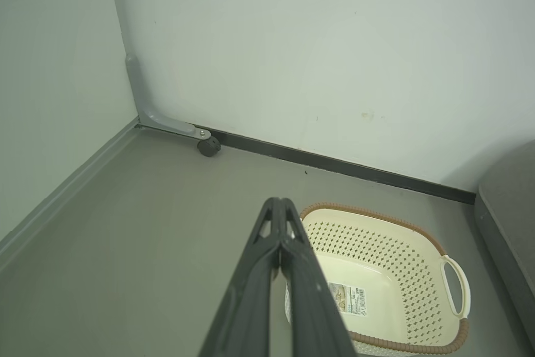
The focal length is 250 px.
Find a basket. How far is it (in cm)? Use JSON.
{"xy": [382, 259], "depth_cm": 56.3}
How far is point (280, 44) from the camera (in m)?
0.580
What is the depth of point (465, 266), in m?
0.626
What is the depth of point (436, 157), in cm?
70.5
